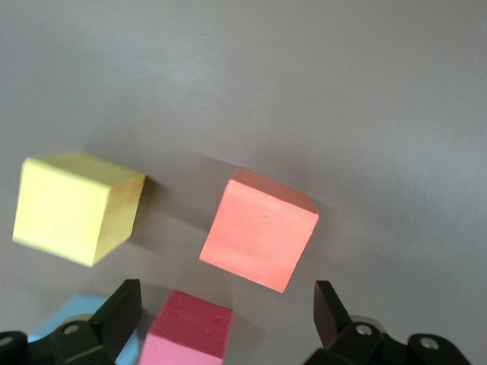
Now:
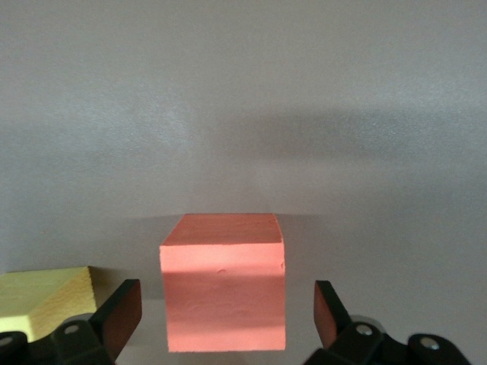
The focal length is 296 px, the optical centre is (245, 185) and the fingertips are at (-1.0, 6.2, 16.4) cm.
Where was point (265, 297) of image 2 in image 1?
[286, 249]
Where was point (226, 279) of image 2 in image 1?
[265, 224]
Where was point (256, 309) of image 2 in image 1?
[276, 255]
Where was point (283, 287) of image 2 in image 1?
[303, 248]
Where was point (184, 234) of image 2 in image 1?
[245, 179]
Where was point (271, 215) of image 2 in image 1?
[305, 196]
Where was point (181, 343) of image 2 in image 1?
[210, 256]
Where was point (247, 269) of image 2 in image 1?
[284, 223]
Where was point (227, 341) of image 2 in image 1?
[245, 269]
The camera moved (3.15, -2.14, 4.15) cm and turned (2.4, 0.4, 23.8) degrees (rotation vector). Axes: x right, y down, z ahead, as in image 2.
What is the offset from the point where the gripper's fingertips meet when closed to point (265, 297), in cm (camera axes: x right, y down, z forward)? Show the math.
Match in image 1: (286, 249)
Lens distortion: small
Corrected for the turn = (286, 249) rotated by (-2.4, -0.4, -23.8) degrees = (309, 240)
Shift in y = 240 - 297 = -57 px
Pixels from centre = 240 - 185 = 55 px
Depth = (focal length * move down - pixels from centre * move ahead) / shift = (296 * (-2.14) - 55 * 4.15) / (-57) = (-633.44 - 228.25) / (-57) = -861.69 / (-57) = 15.1 cm
Right of the camera = (x - centre x) * depth / focal length = (265 - 245) * 15.1 / 296 = 1.0 cm
Down from the camera = (y - centre y) * depth / focal length = (297 - 185) * 15.1 / 296 = 5.7 cm
From the fingertips = (right, down, depth) - fingertips = (1.0, 5.7, 15.1) - (-1.0, 6.2, 16.4) = (2.0, -0.5, -1.3) cm
Between the fingers? maybe
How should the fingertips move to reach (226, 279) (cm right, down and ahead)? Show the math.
Match in image 1: (265, 224)
Lens distortion: small
Corrected for the turn = (265, 224) rotated by (-2.4, -0.4, -23.8) degrees = (280, 225)
Shift in x = 280 - 226 = 54 px
Pixels from centre = 280 - 245 = 35 px
Depth = (focal length * move right - pixels from centre * move ahead) / shift = (296 * 3.15 - 35 * 4.15) / 54 = (932.4 - 145.25) / 54 = 787.15 / 54 = 14.6 cm
Right of the camera = (x - centre x) * depth / focal length = (226 - 245) * 14.6 / 296 = -0.9 cm
Down from the camera = (y - centre y) * depth / focal length = (279 - 185) * 14.6 / 296 = 4.6 cm
From the fingertips = (right, down, depth) - fingertips = (-0.9, 4.6, 14.6) - (-1.0, 6.2, 16.4) = (0.1, -1.6, -1.8) cm
Between the fingers? maybe
